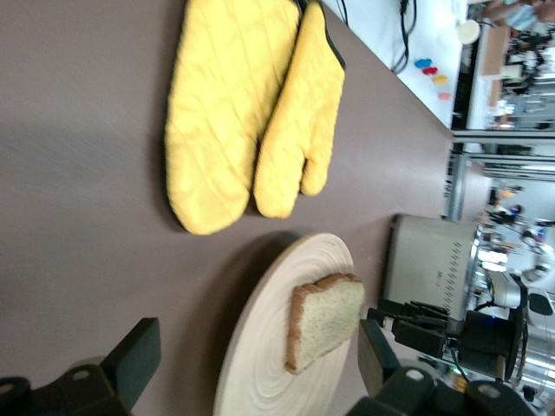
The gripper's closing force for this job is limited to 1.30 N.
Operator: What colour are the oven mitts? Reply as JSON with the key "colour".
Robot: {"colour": "yellow"}
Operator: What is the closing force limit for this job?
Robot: 1.30 N
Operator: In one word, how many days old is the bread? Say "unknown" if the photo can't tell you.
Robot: Unknown
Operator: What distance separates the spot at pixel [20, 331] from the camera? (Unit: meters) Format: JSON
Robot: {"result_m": 0.194}
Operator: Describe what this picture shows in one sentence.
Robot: A pair of yellow quilted oven mitts and a slice of bread on a round plate rest on a brownish-grey table, with black gripper parts at the edge and a cluttered room behind.
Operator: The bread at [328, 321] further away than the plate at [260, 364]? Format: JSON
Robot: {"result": true}
